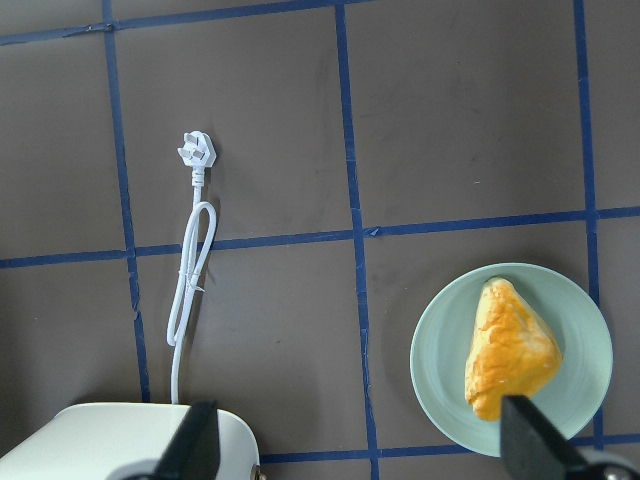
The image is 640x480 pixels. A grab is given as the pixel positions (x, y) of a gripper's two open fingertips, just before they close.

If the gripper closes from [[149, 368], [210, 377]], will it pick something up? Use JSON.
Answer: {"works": false, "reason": "off_balance"}

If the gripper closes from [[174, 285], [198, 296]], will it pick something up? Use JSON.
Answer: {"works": true}

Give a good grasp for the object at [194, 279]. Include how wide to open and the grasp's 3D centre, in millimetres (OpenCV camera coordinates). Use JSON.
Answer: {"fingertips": [[167, 298], [200, 306]], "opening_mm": 37, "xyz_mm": [-151, 70, 491]}

